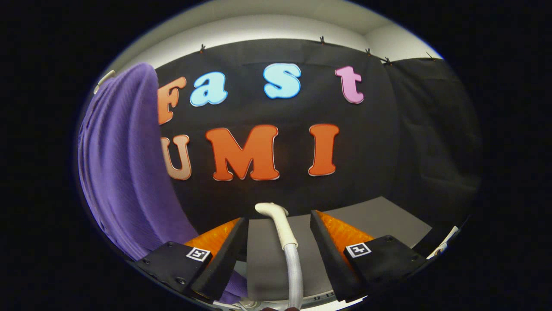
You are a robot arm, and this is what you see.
Pixel (216, 145) from the grey table at (380, 216), distance? Answer: Approximately 801 millimeters
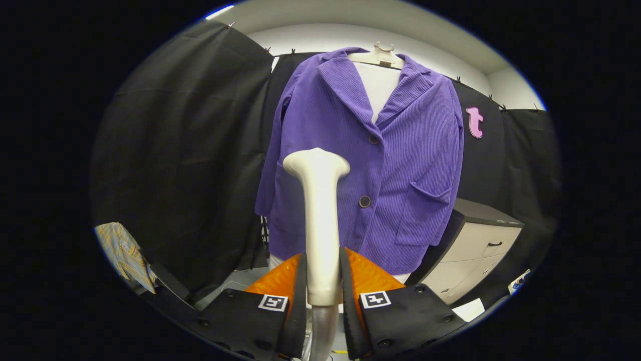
The cream garment steamer at (320, 220) from the purple corduroy jacket at (400, 165), distance? Answer: Approximately 209 millimeters
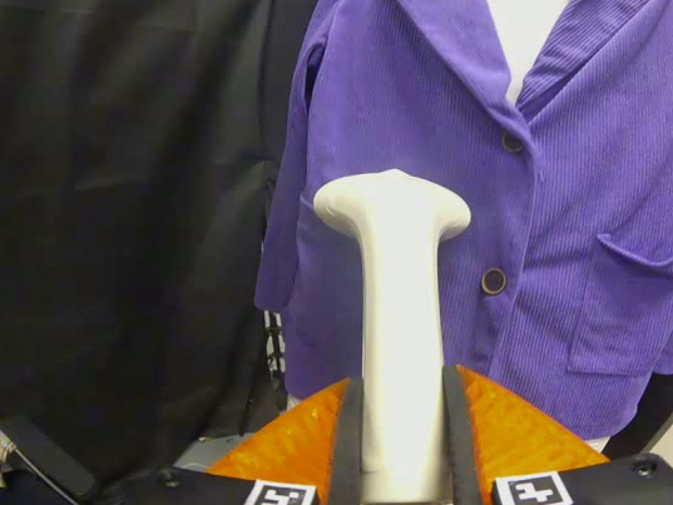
The cream plastic garment steamer at (396, 308) from the purple corduroy jacket at (584, 158), distance? Answer: Approximately 244 millimeters
